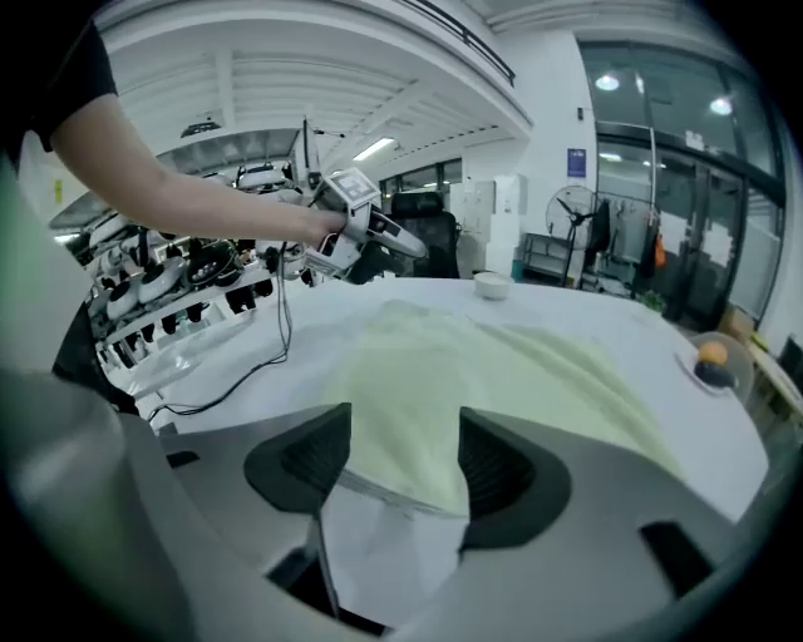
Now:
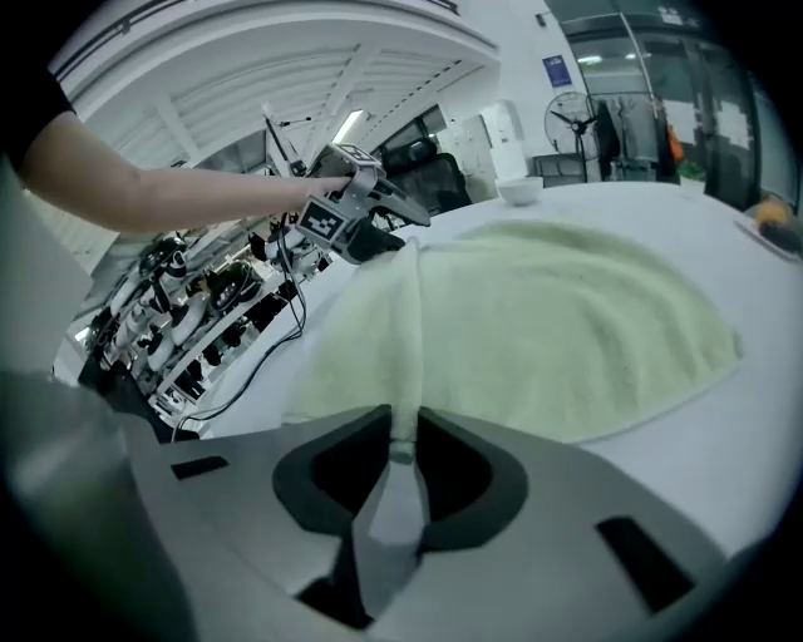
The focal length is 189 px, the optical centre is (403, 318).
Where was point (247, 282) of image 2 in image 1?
[228, 267]
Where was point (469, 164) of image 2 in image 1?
[469, 222]
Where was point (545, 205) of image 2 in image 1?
[512, 303]
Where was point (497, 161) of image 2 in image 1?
[494, 227]
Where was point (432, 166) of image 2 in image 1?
[434, 219]
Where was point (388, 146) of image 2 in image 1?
[404, 178]
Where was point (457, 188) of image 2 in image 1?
[448, 247]
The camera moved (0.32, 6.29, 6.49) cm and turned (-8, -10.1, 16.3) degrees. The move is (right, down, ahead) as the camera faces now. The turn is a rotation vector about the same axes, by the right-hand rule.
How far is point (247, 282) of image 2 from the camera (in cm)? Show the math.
Same point in image 1: (228, 267)
Lens distortion: too large to triangulate
Depth ≈ 95.4 cm
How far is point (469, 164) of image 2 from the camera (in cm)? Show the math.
Same point in image 1: (469, 222)
Lens distortion: too large to triangulate
Depth ≈ 246.9 cm
